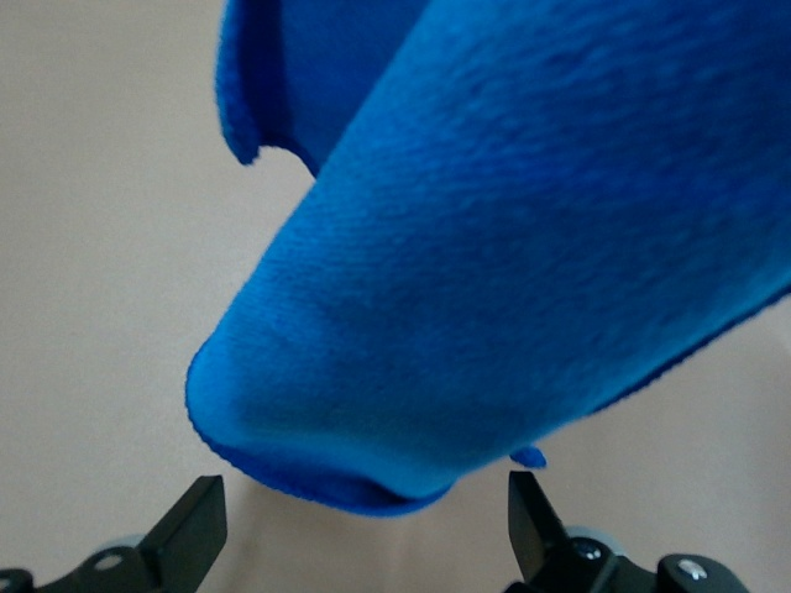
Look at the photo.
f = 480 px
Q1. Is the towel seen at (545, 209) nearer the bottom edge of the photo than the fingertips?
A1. No.

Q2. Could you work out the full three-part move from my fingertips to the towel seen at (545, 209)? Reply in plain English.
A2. Relative to the gripper's fingertips, the towel is positioned 3.4 centimetres right, 8.4 centimetres up and 8.2 centimetres back.

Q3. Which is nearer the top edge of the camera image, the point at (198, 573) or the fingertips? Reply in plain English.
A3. The fingertips are nearer the top of the camera image than the point at (198, 573).

